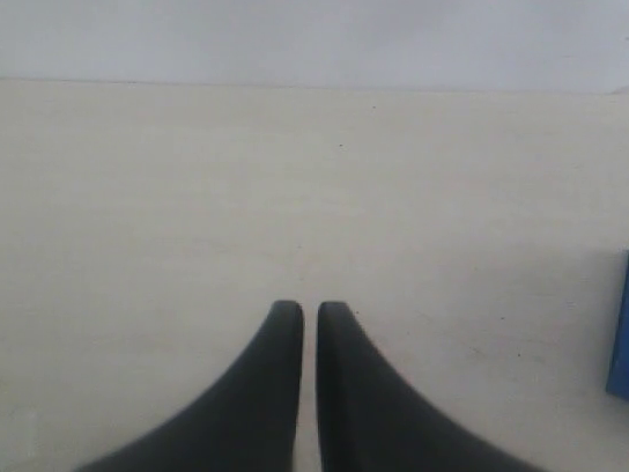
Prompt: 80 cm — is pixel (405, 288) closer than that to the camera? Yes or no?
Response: Yes.

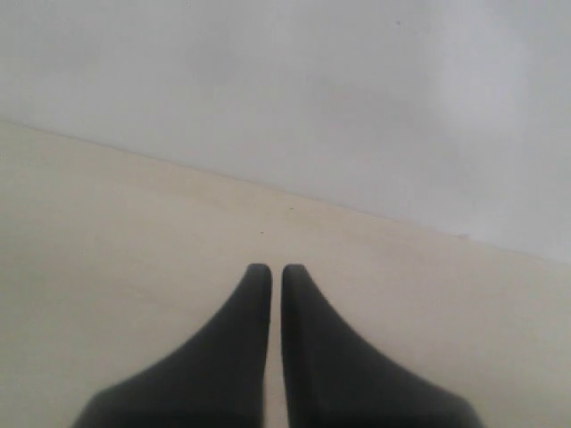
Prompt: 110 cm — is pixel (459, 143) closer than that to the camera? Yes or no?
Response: Yes.

